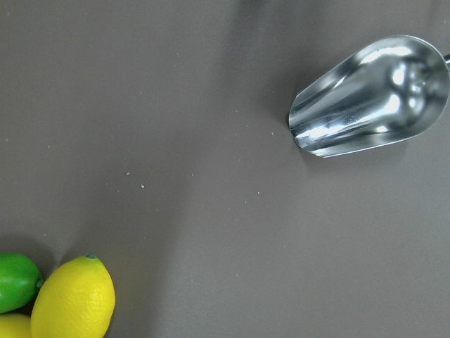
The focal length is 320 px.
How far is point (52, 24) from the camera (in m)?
0.328
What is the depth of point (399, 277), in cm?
34.8
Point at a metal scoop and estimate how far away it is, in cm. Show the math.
Location: (365, 98)
Edge pixels: (353, 54), (392, 143)
Size in the image = √((392 − 353)² + (143 − 54)²) = 97 px
Physical size ≈ 9.5 cm
Depth = focal length × physical size / size in the image = 320 × 9.5 / 97 = 31.3 cm
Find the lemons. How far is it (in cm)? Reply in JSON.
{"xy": [73, 300], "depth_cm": 27.2}
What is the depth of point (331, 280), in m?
0.344
